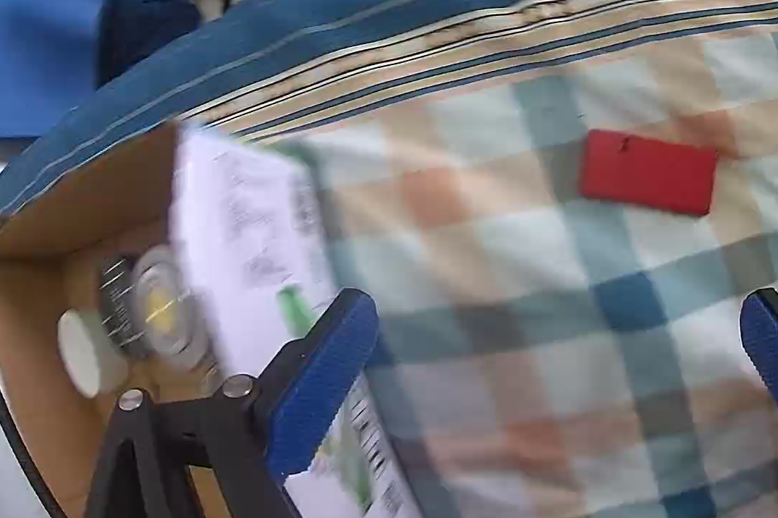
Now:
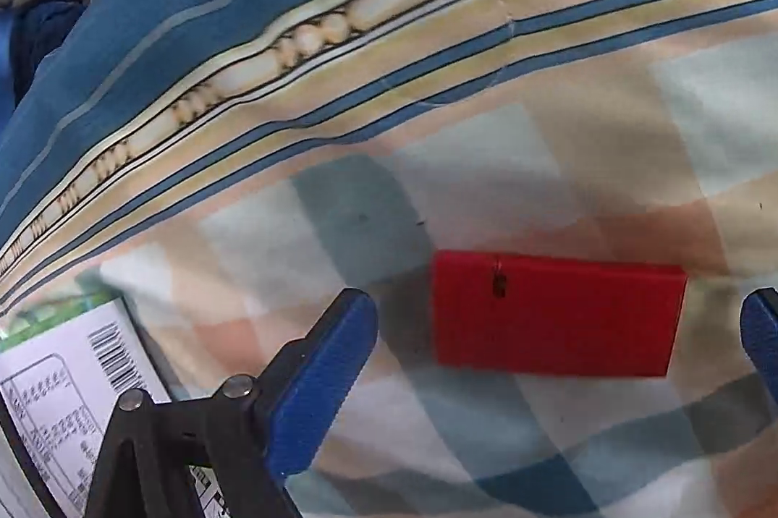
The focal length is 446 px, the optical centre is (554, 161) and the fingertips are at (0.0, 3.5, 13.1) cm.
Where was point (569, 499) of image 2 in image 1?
[647, 317]
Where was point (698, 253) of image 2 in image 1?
[723, 141]
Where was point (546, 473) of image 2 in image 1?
[635, 288]
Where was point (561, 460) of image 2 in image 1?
[645, 276]
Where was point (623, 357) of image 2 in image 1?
[685, 198]
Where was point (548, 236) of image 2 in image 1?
[650, 125]
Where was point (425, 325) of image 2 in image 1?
[577, 174]
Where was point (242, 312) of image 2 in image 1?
[446, 164]
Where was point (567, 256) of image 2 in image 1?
[659, 138]
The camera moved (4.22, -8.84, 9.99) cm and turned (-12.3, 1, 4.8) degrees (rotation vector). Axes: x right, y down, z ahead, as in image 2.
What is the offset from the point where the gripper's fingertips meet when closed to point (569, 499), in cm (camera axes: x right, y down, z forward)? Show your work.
Same point in image 1: (647, 317)
Lens distortion: too large to triangulate
Depth by eye ~ 12.4 cm
Right of the camera ~ 0.5 cm
Down from the camera ~ 11.9 cm
From the fingertips = (right, down, depth) - fingertips = (0.5, 11.9, 12.4) - (0.0, 3.5, 13.1) = (0.5, 8.4, -0.7) cm
Between the fingers? no
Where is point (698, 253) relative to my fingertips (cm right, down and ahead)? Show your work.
Same point in image 1: (723, 141)
Lens distortion: small
Corrected for the turn = (723, 141) rotated by (12.3, -1, -4.8) degrees = (714, 29)
Disparity in y = 29 - 253 = -224 px
Pixels from centre = 29 - 161 = -132 px
Depth = (focal length * move down - pixels from centre * move ahead) / disparity = (446 * (-8.84) - (-132) * 9.99) / (-224) = (-3942.64 - (-1318.68)) / (-224) = -2623.96 / (-224) = 11.7 cm
Right of the camera ~ 4.0 cm
Down from the camera ~ 2.5 cm
From the fingertips = (right, down, depth) - fingertips = (4.0, 2.5, 11.7) - (0.0, 3.5, 13.1) = (4.0, -1.0, -1.4) cm
Between the fingers? maybe
